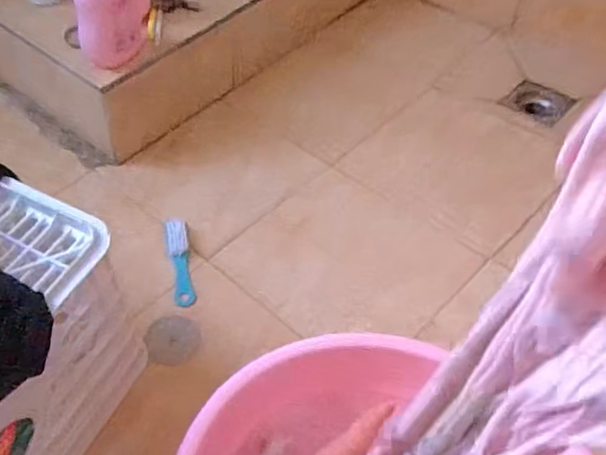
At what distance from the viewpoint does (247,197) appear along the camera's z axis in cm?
102.7

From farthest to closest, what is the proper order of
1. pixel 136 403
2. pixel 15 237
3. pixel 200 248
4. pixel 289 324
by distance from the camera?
pixel 200 248 > pixel 289 324 > pixel 136 403 > pixel 15 237

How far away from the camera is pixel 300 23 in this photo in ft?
4.02

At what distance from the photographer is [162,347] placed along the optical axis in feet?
2.59

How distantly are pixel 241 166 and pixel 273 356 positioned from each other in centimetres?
53.0

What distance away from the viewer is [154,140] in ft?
3.53

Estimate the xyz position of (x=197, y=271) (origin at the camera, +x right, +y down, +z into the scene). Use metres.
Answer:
(-0.164, 0.066, 0.862)

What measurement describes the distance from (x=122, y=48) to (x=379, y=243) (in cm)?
52.8

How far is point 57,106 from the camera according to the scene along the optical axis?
1.06 meters

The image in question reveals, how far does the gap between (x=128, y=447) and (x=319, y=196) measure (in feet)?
1.76

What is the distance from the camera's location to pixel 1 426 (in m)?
0.51

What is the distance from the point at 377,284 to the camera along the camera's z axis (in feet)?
3.00

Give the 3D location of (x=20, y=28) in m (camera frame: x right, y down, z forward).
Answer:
(-0.535, -0.380, 1.027)

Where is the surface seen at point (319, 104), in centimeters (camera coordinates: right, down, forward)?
(2.3, -23.6, 116.3)

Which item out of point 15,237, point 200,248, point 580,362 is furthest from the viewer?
point 200,248

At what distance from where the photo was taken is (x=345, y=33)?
124.9 centimetres

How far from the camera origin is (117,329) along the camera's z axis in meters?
0.67

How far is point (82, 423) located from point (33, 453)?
0.267ft

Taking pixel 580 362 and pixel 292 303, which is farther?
pixel 292 303

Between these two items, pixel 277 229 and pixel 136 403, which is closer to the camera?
pixel 136 403

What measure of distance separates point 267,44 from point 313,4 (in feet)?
0.42

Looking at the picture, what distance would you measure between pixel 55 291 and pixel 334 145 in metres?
0.69

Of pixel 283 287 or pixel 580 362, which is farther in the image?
pixel 283 287
